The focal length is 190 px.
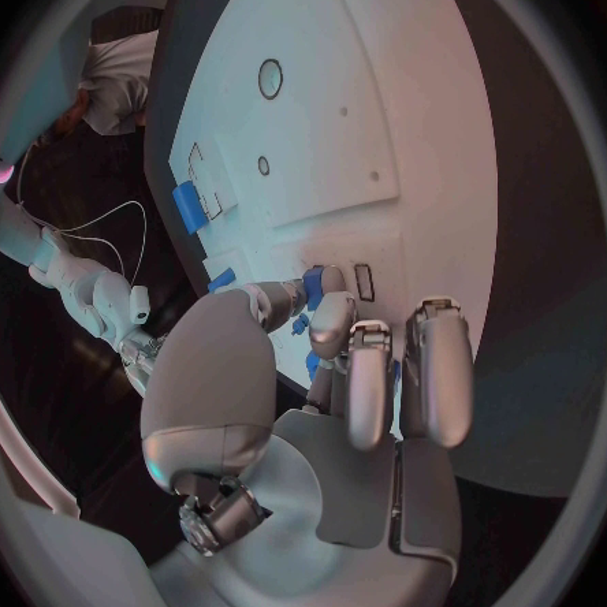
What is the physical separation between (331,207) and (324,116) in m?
0.043

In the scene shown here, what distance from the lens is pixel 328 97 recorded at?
2.95 inches

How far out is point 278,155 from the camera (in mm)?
113

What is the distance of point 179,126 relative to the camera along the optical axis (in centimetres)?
17.1

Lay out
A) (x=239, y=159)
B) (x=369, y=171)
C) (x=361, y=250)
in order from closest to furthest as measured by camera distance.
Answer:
(x=369, y=171) → (x=361, y=250) → (x=239, y=159)

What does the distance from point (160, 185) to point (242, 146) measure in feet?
1.209

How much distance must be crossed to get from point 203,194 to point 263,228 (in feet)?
0.297

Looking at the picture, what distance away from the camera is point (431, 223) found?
0.269 ft

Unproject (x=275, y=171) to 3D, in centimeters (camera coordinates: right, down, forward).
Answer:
(-2.0, -7.7, 12.2)

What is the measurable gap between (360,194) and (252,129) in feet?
0.300

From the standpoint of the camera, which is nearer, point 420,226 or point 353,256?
point 420,226

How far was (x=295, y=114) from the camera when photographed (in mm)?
90

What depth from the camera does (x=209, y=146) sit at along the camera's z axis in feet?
0.482

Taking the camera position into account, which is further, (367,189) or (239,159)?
(239,159)

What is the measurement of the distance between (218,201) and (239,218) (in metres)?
0.030

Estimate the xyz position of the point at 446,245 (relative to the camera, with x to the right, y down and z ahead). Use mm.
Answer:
(76, -25, 81)

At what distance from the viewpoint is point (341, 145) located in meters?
0.086

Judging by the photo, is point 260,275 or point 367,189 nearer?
point 367,189

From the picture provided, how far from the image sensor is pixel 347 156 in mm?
87

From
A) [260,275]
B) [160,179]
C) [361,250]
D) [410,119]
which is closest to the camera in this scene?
[410,119]

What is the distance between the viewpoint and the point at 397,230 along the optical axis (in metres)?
0.096

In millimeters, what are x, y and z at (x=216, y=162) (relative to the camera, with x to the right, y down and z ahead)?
(-86, -114, 155)

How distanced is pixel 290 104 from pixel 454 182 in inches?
3.79
